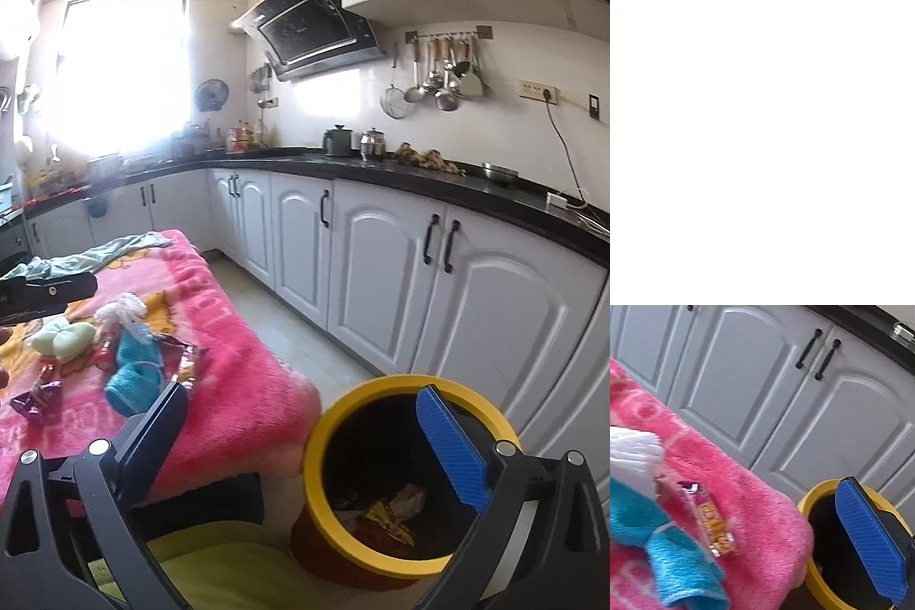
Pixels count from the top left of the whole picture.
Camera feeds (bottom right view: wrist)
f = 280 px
The orange snack wrapper at (714, 522) is at a depth of 26 cm.
The blue knitted bow at (669, 556) appears at a camera distance of 19 cm.
The camera is separated from the spot at pixel (648, 342) by 90 cm.
Measured from the camera, the spot at pixel (678, 495) is 28 cm away.
The spot at pixel (766, 448) is at a depth of 93 cm.
